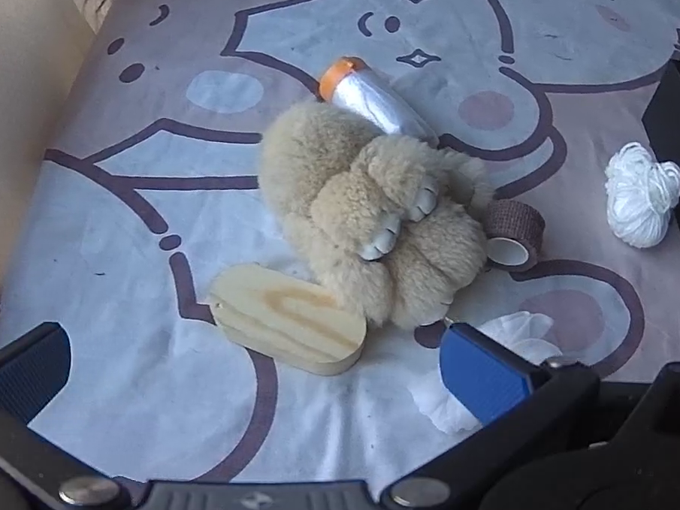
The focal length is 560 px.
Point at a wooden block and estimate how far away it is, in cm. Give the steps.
Position in the image: (289, 318)
Opposite edges: (208, 291), (362, 347)
Apparent size = √((362 − 208)² + (347 − 291)²) = 164 px
True size ≈ 9.4 cm
Distance = focal length × true size / apparent size = 560 × 9.4 / 164 = 32.1 cm
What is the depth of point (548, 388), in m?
0.083
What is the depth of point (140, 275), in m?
0.363
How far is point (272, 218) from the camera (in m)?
0.376
